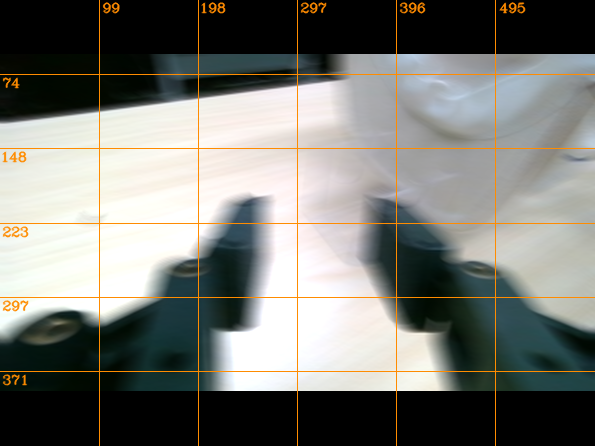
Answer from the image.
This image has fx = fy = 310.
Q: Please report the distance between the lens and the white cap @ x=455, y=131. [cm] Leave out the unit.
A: 19.5
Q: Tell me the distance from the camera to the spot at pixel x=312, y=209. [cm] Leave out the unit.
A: 27.5
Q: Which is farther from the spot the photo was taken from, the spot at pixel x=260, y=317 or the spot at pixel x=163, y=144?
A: spot at pixel x=163, y=144
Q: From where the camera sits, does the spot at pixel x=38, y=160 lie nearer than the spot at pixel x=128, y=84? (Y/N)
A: Y
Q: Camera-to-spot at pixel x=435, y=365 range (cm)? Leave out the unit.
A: 17.9
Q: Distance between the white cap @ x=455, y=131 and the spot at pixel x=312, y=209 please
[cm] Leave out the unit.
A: 12.8
